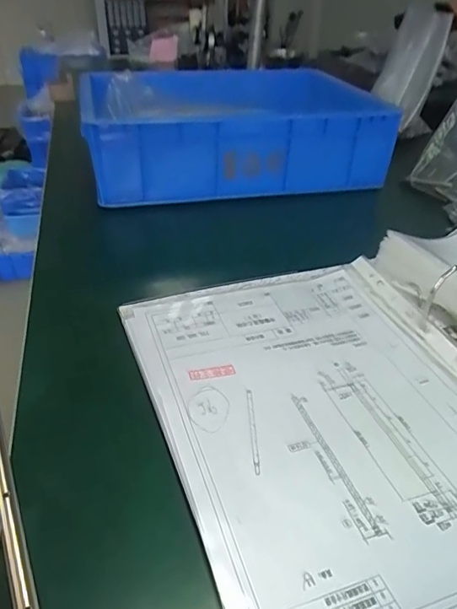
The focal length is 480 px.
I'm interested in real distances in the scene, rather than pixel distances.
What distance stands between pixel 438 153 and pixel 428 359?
40.4 centimetres

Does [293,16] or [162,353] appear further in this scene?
[293,16]

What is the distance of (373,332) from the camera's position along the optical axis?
40.3 cm

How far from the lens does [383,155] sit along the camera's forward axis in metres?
0.636

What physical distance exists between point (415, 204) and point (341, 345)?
0.418 m

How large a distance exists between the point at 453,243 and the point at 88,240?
404 mm

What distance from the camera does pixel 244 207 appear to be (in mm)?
617

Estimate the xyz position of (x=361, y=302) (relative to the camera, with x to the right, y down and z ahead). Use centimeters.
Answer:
(12.2, -0.2, 43.8)

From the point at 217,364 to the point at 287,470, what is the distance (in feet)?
0.339

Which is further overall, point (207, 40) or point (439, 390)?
point (207, 40)

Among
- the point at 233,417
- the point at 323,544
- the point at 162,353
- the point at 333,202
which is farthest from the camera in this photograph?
the point at 333,202

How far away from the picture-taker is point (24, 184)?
1.619m

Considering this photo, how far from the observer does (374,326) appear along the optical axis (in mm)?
410

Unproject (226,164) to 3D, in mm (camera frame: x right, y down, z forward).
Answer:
(-3, -182, 620)

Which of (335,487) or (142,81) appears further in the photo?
(142,81)

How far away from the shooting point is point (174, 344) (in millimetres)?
386

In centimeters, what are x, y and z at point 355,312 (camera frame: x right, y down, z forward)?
(11.4, 0.7, 42.7)

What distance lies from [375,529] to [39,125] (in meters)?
1.638

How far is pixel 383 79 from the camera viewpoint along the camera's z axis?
0.821 meters

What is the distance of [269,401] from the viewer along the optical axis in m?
0.336

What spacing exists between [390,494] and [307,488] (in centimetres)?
4.9

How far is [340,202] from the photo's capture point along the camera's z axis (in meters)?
0.666

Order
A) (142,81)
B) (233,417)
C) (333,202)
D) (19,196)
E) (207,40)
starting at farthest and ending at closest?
(19,196)
(207,40)
(142,81)
(333,202)
(233,417)
